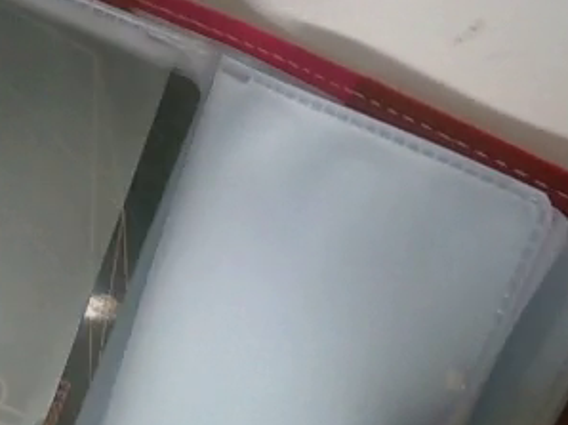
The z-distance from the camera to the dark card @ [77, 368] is 12.5 centimeters.
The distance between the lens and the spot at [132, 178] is 11.8 centimeters.
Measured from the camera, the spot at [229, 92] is 11.3 centimeters away.
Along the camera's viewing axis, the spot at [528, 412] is 9.1 centimeters out.
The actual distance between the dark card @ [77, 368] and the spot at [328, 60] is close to 6.5 centimeters.
